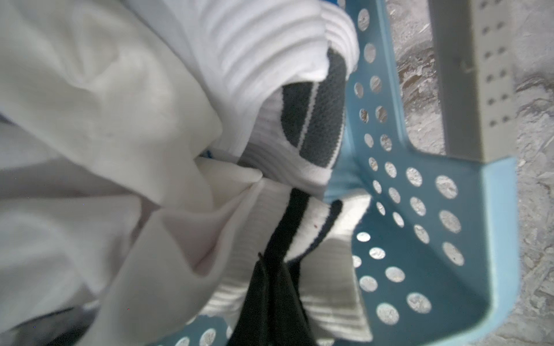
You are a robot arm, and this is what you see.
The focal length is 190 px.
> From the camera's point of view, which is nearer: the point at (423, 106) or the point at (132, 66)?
The point at (132, 66).
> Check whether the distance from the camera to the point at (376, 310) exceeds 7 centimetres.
Yes.
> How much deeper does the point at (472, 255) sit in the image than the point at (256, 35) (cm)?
Around 2.0 centimetres.
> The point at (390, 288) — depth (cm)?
Around 9.5 centimetres.
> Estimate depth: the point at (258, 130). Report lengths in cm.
Around 8.0 centimetres.
